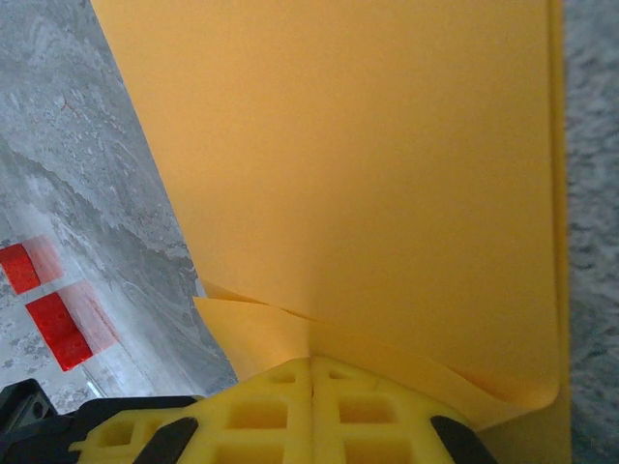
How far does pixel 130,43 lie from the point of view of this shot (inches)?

3.7 inches

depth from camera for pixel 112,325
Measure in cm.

27.0 centimetres

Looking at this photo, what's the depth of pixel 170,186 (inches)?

4.4 inches

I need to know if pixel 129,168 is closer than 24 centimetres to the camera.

Yes

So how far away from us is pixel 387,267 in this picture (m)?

0.066 metres

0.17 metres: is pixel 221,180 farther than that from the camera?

No

